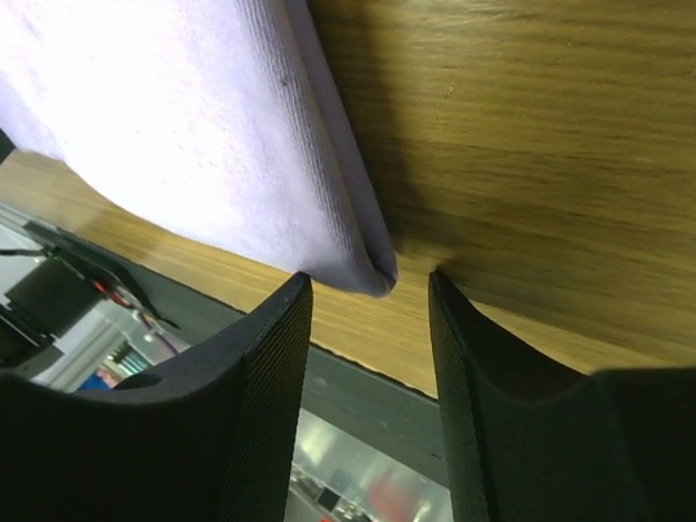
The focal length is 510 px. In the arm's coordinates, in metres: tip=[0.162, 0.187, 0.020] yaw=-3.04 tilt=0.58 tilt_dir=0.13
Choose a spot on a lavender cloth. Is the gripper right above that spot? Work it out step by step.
Lavender cloth: at (146, 51)
Spot straight below the gripper: (388, 254)
Offset right in the image ≈ -0.055 m
Offset up in the image ≈ 0.061 m
Image right, in the arm's axes = (cos(yaw), sin(yaw)) = (cos(-3.04), sin(-3.04)) = (-0.995, -0.101)
Image up, in the arm's axes = (-sin(yaw), cos(yaw)) = (0.101, -0.995)
Move = offset right × image right + offset up × image up = -0.055 × (-0.995, -0.101) + 0.061 × (0.101, -0.995) = (0.061, -0.055) m
Goal = tip + move = (0.162, 0.187) + (0.061, -0.055) = (0.223, 0.132) m
Length of the move = √(0.061² + (-0.055)²) = 0.082 m
Lined up (within 0.02 m)? 0.082 ≥ 0.02, so no
